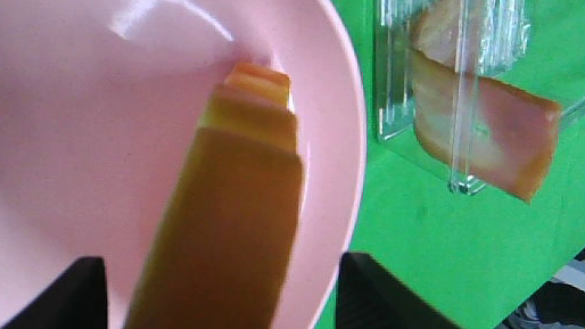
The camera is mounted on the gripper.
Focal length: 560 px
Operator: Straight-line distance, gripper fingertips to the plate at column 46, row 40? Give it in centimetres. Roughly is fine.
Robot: 8 centimetres.
